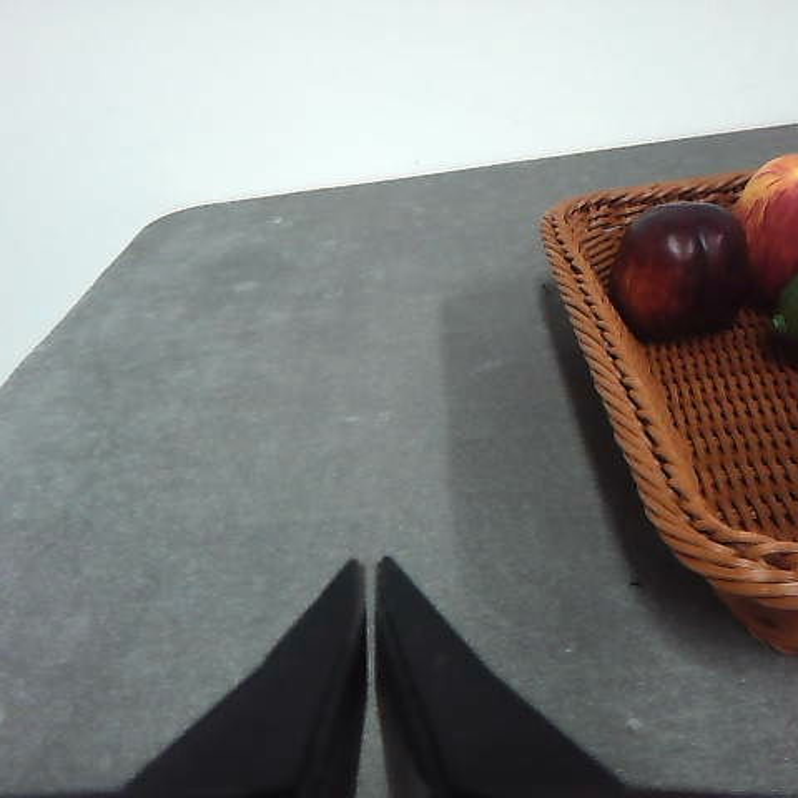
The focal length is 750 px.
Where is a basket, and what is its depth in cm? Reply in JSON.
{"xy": [722, 428], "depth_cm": 31.1}
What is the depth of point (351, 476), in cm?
34.2
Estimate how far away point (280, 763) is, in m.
0.071
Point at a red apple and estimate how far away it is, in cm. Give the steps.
Pixel: (679, 270)
Edge pixels: (671, 203), (684, 333)
Size in the image = √((684 - 671)² + (333 - 203)²) = 131 px
Actual size ≈ 6.2 cm
Depth = focal length · actual size / size in the image = 750 · 6.2 / 131 = 35.5 cm
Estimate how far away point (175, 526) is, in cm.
33.1
